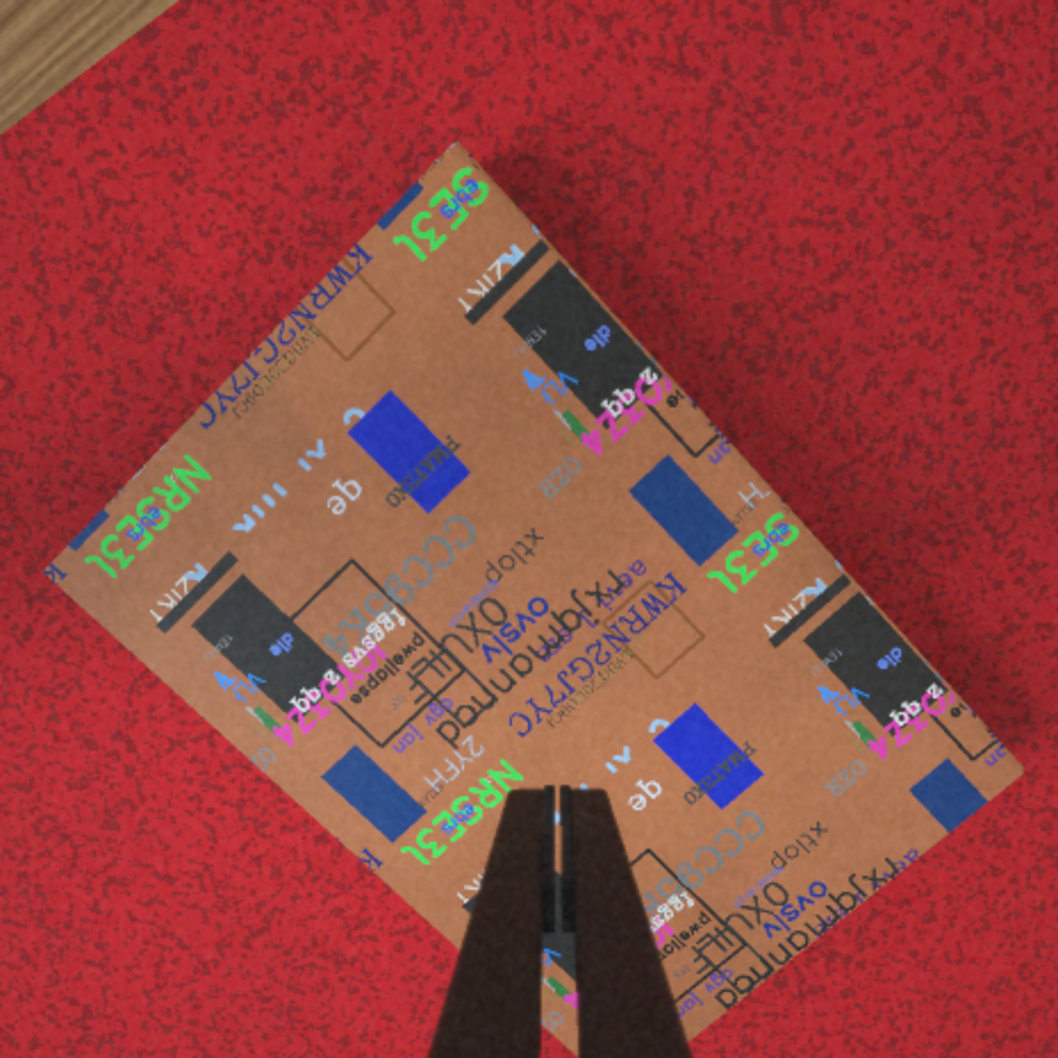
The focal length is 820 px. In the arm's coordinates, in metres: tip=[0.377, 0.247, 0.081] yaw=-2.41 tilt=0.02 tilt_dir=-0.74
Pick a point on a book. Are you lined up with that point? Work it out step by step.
Book: pixel (529, 608)
Going straight down, the gripper lands at: (556, 643)
Offset right in the image ≈ -0.007 m
Offset up in the image ≈ 0.010 m
Image right, in the arm's axes = (cos(yaw), sin(yaw)) = (cos(-2.41), sin(-2.41)) = (-0.744, -0.668)
Image up, in the arm's axes = (-sin(yaw), cos(yaw)) = (0.668, -0.744)
Move = offset right × image right + offset up × image up = -0.007 × (-0.744, -0.668) + 0.010 × (0.668, -0.744) = (0.012, -0.003) m
Goal = tip + move = (0.377, 0.247) + (0.012, -0.003) = (0.389, 0.244) m
Length of the move = √(0.012² + (-0.003)²) = 0.012 m
Lined up (within 0.02 m)? 0.012 < 0.02, so yes
